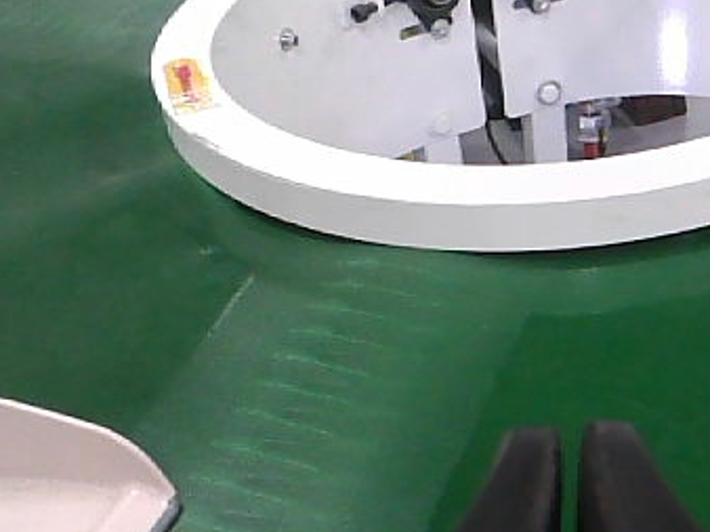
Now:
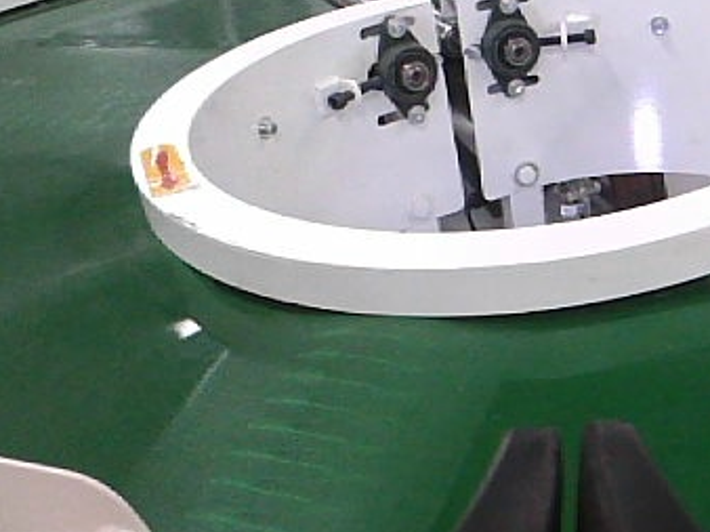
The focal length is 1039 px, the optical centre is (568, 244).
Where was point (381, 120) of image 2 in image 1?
[403, 34]
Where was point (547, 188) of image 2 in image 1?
[569, 106]
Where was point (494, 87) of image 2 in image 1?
[520, 2]
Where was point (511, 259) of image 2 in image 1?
[536, 197]
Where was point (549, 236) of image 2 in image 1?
[575, 173]
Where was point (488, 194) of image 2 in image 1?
[509, 111]
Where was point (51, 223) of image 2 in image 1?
[72, 134]
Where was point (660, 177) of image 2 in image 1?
[683, 99]
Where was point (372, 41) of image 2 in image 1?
out of view
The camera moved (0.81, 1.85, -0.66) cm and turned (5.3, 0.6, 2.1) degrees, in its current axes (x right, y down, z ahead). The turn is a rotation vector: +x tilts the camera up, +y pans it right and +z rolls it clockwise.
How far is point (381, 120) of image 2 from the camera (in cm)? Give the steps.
In image 1: (403, 34)
Lens distortion: small
Corrected for the turn = (403, 34) rotated by (-5.3, -0.6, -2.1) degrees = (388, 138)
Parallax in y = 138 - 120 = 18 px
Pixels from centre = 138 - 244 = -106 px
Depth = (focal length · move down - pixels from centre · move ahead) / parallax = (1039 · 1.85 - (-106) · (-0.66)) / 18 = (1922.15 - 69.96) / 18 = 1852.19 / 18 = 102.9 cm
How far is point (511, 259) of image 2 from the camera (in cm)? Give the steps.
In image 1: (536, 197)
Lens distortion: small
Corrected for the turn = (536, 197) rotated by (-5.3, -0.6, -2.1) degrees = (525, 295)
Parallax in y = 295 - 259 = 36 px
Pixels from centre = 295 - 244 = 51 px
Depth = (focal length · move down - pixels from centre · move ahead) / parallax = (1039 · 1.85 - 51 · (-0.66)) / 36 = (1922.15 - (-33.66)) / 36 = 1955.81 / 36 = 54.3 cm
